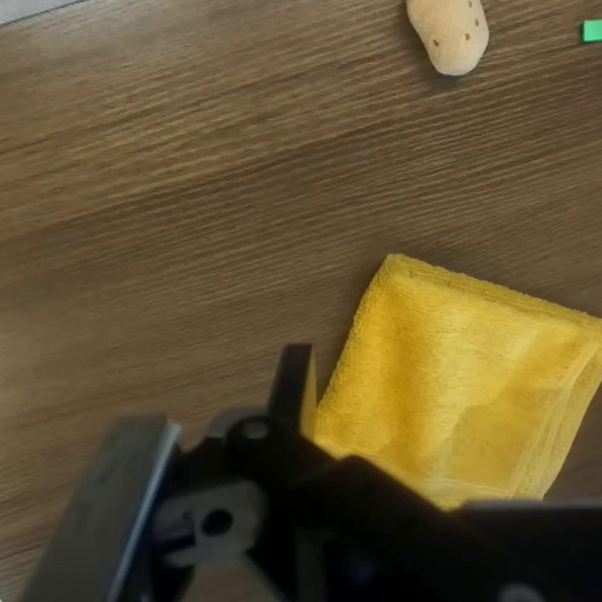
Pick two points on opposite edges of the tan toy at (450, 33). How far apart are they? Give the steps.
Actual size ~ 3.9 cm
Edges: (416, 33), (489, 33)
Size in pixels = 489 - 416 = 73 px
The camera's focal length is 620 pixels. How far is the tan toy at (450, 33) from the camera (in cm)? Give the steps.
Depth = focal length * actual size / size in pixels = 620 * 3.9 / 73 = 33.1 cm
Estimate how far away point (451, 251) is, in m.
0.398
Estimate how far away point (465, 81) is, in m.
0.368
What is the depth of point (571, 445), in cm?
45.6
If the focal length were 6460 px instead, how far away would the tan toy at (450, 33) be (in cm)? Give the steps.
Depth = focal length * actual size / size in pixels = 6460 * 3.9 / 73 = 345.1 cm
